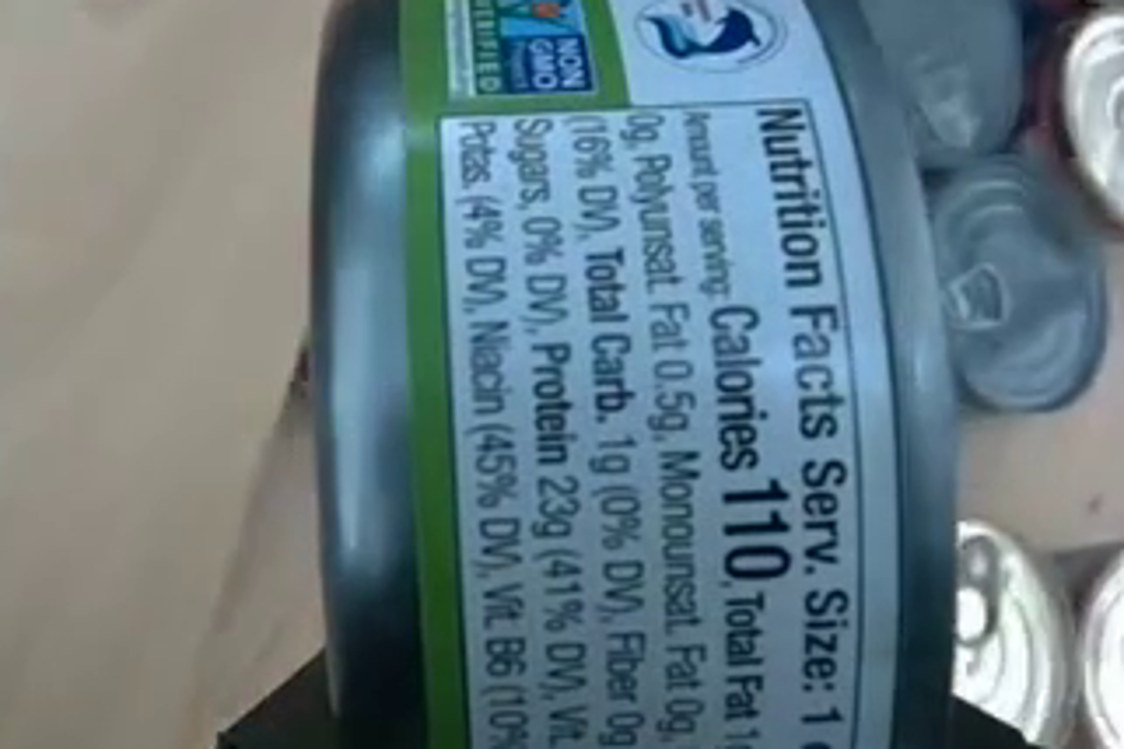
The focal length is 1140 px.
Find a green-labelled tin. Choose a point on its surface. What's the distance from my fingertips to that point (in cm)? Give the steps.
Where the fingertips would meet: at (577, 659), depth ≈ 11.0 cm
Green-labelled tin: at (621, 453), depth ≈ 6.6 cm
Forward = object depth − fingertip depth = 6.6 − 11.0 = -4.4 cm
Right of the fingertips ≈ -0.1 cm
Down from the fingertips ≈ -2.0 cm
Straight-line distance = √(forward² + right² + down²) = √((-4.4)² + (-0.1)² + (-2.0)²) = 4.8 cm
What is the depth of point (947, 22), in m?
0.361
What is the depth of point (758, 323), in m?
0.067
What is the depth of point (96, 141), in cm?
23.2
